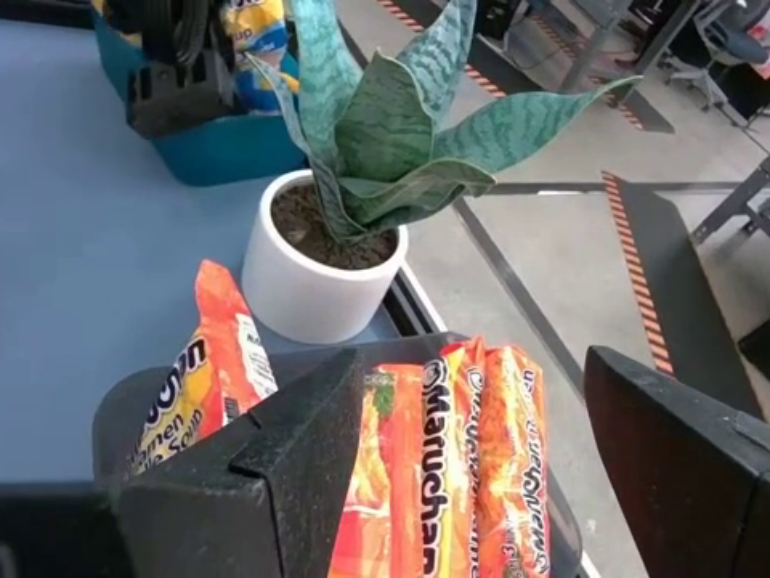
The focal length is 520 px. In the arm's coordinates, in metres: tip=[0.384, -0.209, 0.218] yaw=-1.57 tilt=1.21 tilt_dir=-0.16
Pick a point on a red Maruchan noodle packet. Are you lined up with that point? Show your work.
Red Maruchan noodle packet: at (514, 463)
Spot straight below the gripper: (350, 550)
Error right in the picture ≈ 0.070 m
Error up in the picture ≈ 0.049 m
Picture right, in the arm's axes = (cos(yaw), sin(yaw)) = (cos(-1.57), sin(-1.57)) = (0.001, -1.000)
Picture up, in the arm's axes = (-sin(yaw), cos(yaw)) = (1.000, 0.001)
Move = error right * picture right + error up * picture up = 0.070 * (0.001, -1.000) + 0.049 * (1.000, 0.001) = (0.049, -0.070) m
Target = tip + move = (0.384, -0.209) + (0.049, -0.070) = (0.433, -0.279) m
Length of the move = sqrt(0.049^2 + (-0.070)^2) = 0.085 m
Lined up (within 0.02 m)? 0.085 >= 0.02, so no
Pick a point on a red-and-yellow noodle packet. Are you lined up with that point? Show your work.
Red-and-yellow noodle packet: at (379, 543)
Spot straight below the gripper: (350, 550)
Error right in the picture ≈ 0.010 m
Error up in the picture ≈ 0.004 m
Picture right, in the arm's axes = (cos(yaw), sin(yaw)) = (cos(-1.57), sin(-1.57)) = (0.001, -1.000)
Picture up, in the arm's axes = (-sin(yaw), cos(yaw)) = (1.000, 0.001)
Move = error right * picture right + error up * picture up = 0.010 * (0.001, -1.000) + 0.004 * (1.000, 0.001) = (0.004, -0.010) m
Target = tip + move = (0.384, -0.209) + (0.004, -0.010) = (0.388, -0.219) m
Length of the move = sqrt(0.004^2 + (-0.010)^2) = 0.011 m
Lined up (within 0.02 m)? 0.011 < 0.02, so yes
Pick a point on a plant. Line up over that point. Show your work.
Plant: at (368, 169)
Spot straight below the gripper: (350, 550)
Error right in the picture ≈ -0.024 m (as if seen from straight overhead; perspective puts the point's pixel right of the landing spot)
Error up in the picture ≈ 0.168 m
Picture right, in the arm's axes = (cos(yaw), sin(yaw)) = (cos(-1.57), sin(-1.57)) = (0.001, -1.000)
Picture up, in the arm's axes = (-sin(yaw), cos(yaw)) = (1.000, 0.001)
Move = error right * picture right + error up * picture up = -0.024 * (0.001, -1.000) + 0.168 * (1.000, 0.001) = (0.168, 0.024) m
Target = tip + move = (0.384, -0.209) + (0.168, 0.024) = (0.552, -0.185) m
Length of the move = sqrt(0.168^2 + 0.024^2) = 0.170 m
Lined up already (within 0.02 m)? 0.170 >= 0.02, so no
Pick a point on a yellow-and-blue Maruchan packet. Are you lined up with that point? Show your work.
Yellow-and-blue Maruchan packet: at (265, 40)
Spot straight below the gripper: (350, 550)
Error right in the picture ≈ -0.114 m
Error up in the picture ≈ 0.337 m
Picture right, in the arm's axes = (cos(yaw), sin(yaw)) = (cos(-1.57), sin(-1.57)) = (0.001, -1.000)
Picture up, in the arm's axes = (-sin(yaw), cos(yaw)) = (1.000, 0.001)
Move = error right * picture right + error up * picture up = -0.114 * (0.001, -1.000) + 0.337 * (1.000, 0.001) = (0.337, 0.114) m
Target = tip + move = (0.384, -0.209) + (0.337, 0.114) = (0.721, -0.095) m
Length of the move = sqrt(0.337^2 + 0.114^2) = 0.356 m
Lined up (within 0.02 m)? 0.356 >= 0.02, so no
